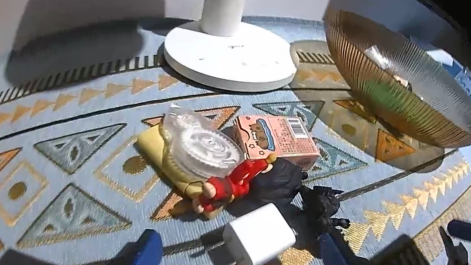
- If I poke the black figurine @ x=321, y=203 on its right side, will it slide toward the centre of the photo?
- yes
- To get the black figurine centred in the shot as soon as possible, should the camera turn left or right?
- right
